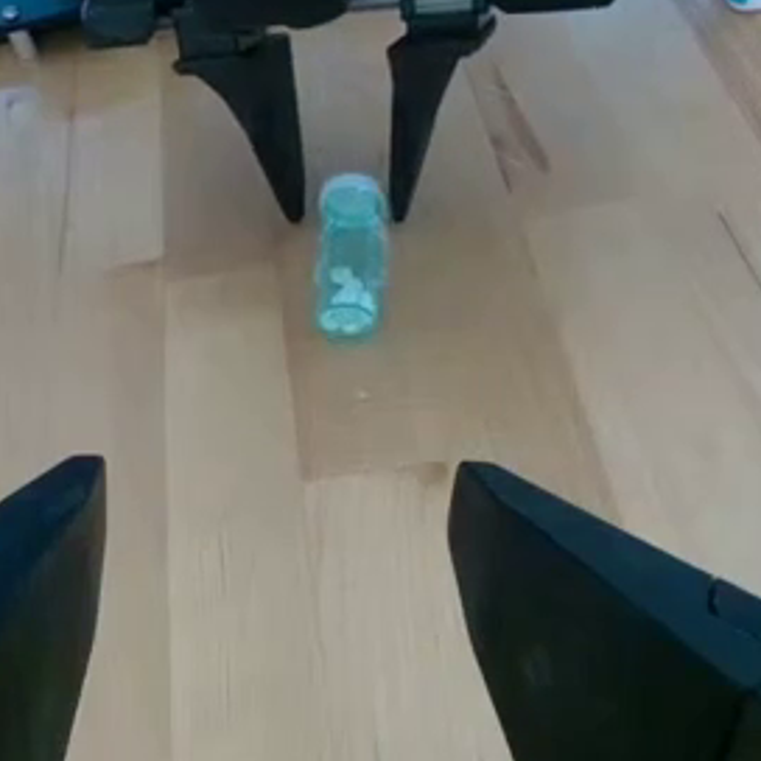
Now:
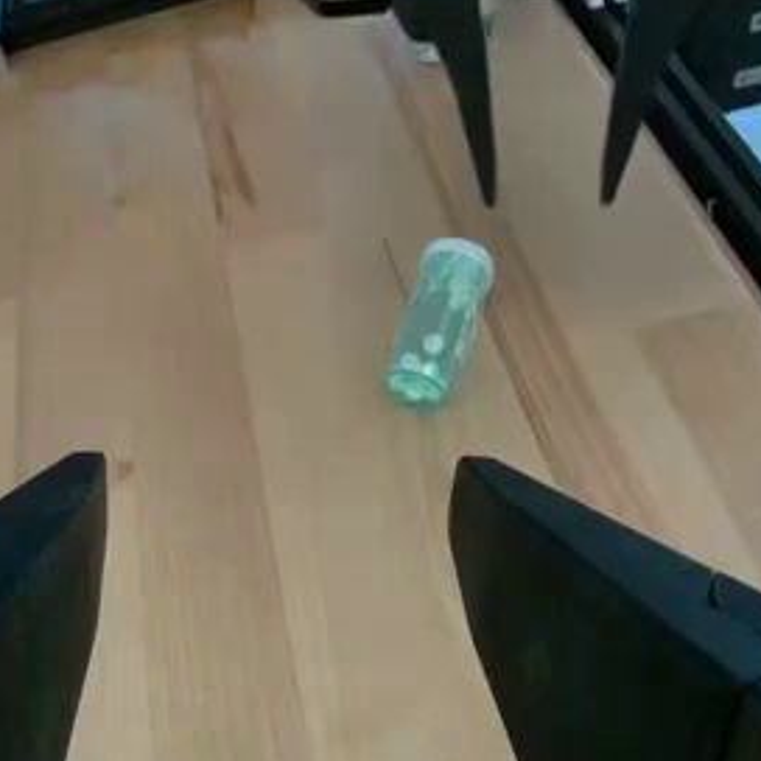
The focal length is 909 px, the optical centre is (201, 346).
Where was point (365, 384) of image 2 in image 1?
[721, 373]
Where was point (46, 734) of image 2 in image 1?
on the gripper
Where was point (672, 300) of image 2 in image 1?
out of view
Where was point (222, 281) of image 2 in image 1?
[521, 253]
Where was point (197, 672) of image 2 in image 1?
hidden
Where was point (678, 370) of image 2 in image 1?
out of view
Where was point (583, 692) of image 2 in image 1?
on the gripper
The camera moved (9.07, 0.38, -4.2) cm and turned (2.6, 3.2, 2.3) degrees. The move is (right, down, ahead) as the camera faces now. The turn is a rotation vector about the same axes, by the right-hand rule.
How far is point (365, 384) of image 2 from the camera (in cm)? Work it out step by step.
In image 1: (721, 373)
Lens distortion: small
With the camera's turn undone = (721, 373) rotated by (-2.6, -3.2, -2.3) degrees = (658, 394)
Parallax in x = 658 - 365 = 293 px
Pixels from centre = 658 - 201 = 457 px
Depth = (focal length * move right - pixels from centre * move ahead) / parallax = (909 * 9.07 - 457 * (-4.2)) / 293 = (8244.63 - (-1919.4)) / 293 = 10164.03 / 293 = 34.7 cm
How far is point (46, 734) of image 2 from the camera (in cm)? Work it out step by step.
In image 1: it moves with the camera, so can't triangulate
Depth by eye ≈ 8.0 cm
